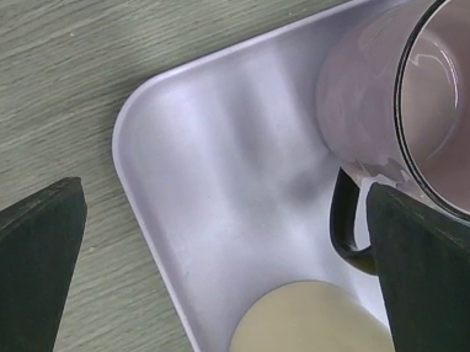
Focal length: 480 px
distance camera the tray seen at (227, 170)
Measure in metres. Number only.
Answer:
0.236
Is the closest approach of the TCP's axis to the tray seen at (227, 170) within 0.04 metres? Reply YES or NO.
Answer:
NO
